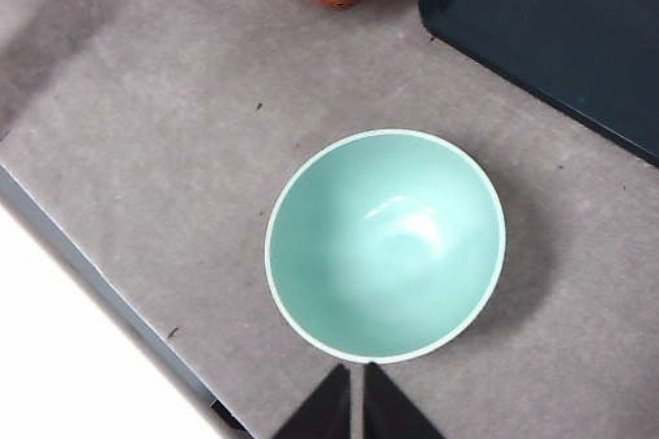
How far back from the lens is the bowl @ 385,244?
34.4cm, roughly.
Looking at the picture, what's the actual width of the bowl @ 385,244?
Just about 12.5cm.
